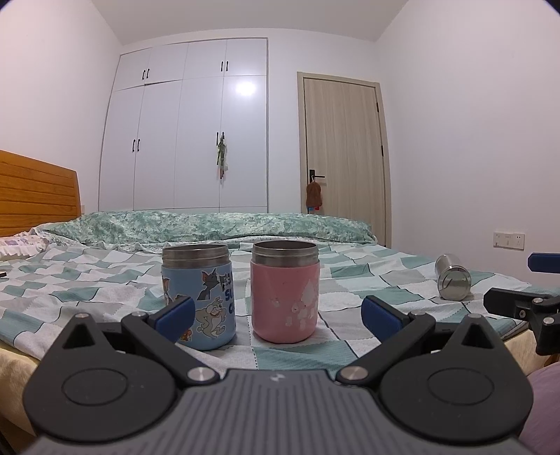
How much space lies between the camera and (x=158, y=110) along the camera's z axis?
7.377ft

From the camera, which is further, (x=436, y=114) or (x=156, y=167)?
(x=156, y=167)

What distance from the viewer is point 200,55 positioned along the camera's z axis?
2260mm

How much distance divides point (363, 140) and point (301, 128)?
656mm

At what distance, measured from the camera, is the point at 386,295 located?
0.444m

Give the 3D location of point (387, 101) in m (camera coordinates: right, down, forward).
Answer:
(1.178, -1.453, 2.455)

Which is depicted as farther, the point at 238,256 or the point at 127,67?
the point at 127,67

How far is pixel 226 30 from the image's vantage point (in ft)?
7.466

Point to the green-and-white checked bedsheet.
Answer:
(105, 280)

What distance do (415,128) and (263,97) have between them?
1.489 meters

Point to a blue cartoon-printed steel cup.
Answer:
[199, 298]

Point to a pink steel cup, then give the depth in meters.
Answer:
[284, 292], 0.280 meters

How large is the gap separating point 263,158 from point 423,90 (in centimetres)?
163.5

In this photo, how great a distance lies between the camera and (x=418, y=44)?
1697 millimetres

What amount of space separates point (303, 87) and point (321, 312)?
258.3 cm

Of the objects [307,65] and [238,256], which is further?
[307,65]

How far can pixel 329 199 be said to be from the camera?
2461mm

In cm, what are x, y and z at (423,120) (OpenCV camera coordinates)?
(125.4, -98.6, 190.5)

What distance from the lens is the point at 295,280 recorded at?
280 mm

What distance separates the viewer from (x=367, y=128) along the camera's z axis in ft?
8.127
